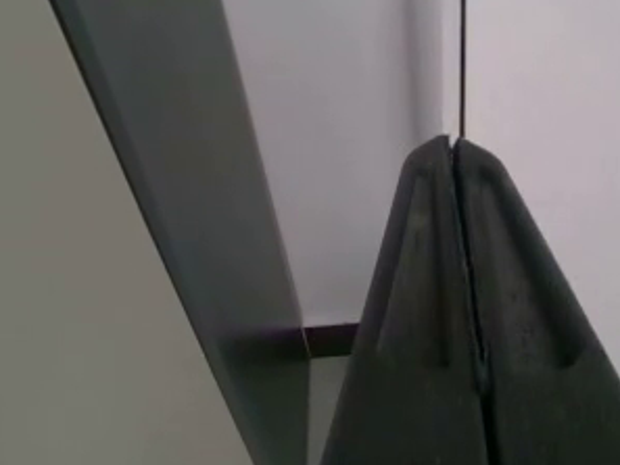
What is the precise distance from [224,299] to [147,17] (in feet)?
0.581

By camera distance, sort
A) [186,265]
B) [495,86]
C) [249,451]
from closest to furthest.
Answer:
[495,86] < [186,265] < [249,451]

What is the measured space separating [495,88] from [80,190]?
186 mm

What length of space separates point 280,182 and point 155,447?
0.224 metres

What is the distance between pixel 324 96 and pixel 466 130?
0.825 ft

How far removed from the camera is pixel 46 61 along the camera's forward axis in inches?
10.58

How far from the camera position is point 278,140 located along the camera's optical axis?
550 mm

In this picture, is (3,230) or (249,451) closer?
(3,230)

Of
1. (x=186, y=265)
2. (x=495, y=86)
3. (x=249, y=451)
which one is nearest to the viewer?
(x=495, y=86)

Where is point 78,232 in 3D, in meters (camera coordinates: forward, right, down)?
(0.335, -0.107, -0.001)

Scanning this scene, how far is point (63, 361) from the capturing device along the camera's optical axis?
1.355 ft

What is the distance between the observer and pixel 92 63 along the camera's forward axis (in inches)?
10.65

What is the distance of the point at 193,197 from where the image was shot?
1.237ft

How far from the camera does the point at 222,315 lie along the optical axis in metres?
0.421

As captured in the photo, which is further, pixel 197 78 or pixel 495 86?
pixel 197 78

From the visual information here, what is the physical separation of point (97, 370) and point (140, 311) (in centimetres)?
6.5

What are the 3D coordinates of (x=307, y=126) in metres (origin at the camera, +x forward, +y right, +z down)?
(0.537, -0.001, -0.084)

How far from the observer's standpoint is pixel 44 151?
300 millimetres

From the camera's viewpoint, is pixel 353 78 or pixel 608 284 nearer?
pixel 608 284

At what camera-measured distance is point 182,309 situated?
14.77 inches

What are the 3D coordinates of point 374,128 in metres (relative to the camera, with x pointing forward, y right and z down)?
(0.535, 0.052, -0.083)

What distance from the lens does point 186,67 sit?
382 mm

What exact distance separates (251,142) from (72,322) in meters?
0.208
